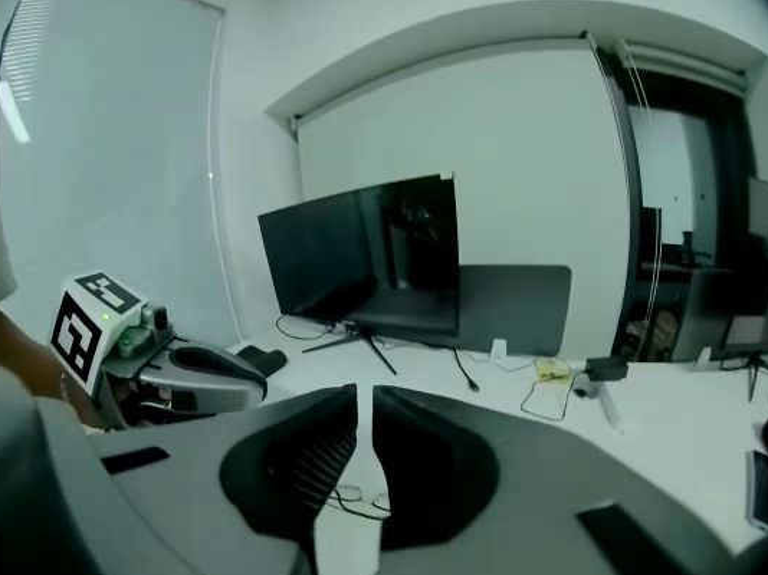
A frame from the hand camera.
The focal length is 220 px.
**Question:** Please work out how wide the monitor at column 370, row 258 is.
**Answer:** 14.9 inches.

